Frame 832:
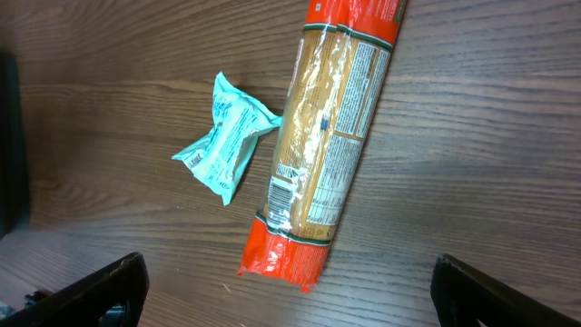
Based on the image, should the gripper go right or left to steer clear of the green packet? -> Right
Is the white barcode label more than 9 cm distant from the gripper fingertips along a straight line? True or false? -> True
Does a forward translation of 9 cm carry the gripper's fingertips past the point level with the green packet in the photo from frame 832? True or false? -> False
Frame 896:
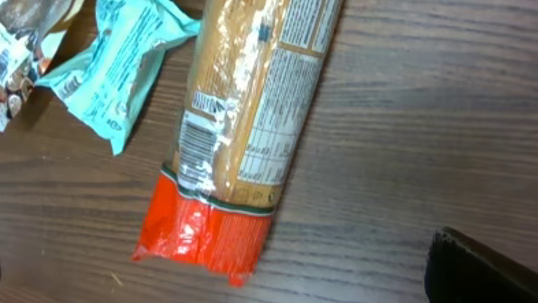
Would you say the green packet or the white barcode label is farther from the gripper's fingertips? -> The white barcode label
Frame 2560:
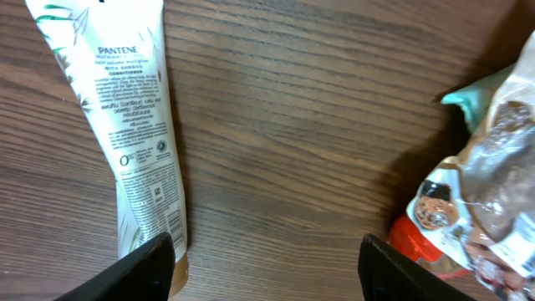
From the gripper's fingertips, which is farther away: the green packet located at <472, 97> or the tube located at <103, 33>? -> The green packet
